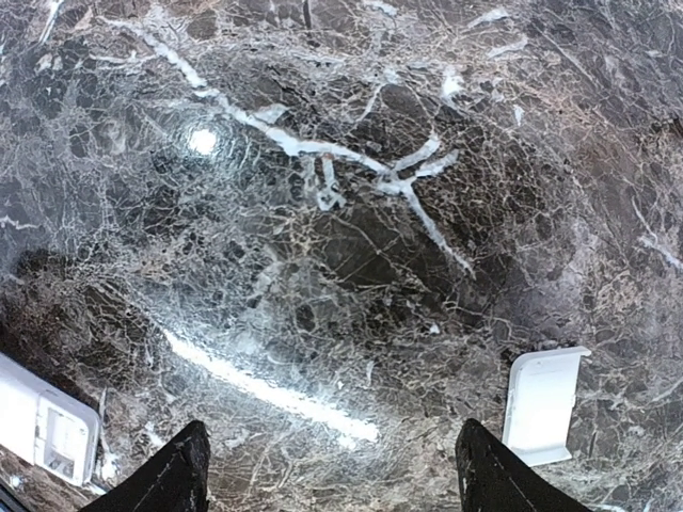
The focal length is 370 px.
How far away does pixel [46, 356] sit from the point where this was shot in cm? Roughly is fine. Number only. 16
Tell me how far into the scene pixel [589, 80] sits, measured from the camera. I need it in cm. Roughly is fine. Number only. 13
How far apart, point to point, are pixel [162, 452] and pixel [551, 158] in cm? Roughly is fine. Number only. 17
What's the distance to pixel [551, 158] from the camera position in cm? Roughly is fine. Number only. 13
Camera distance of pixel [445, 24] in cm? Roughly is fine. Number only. 13
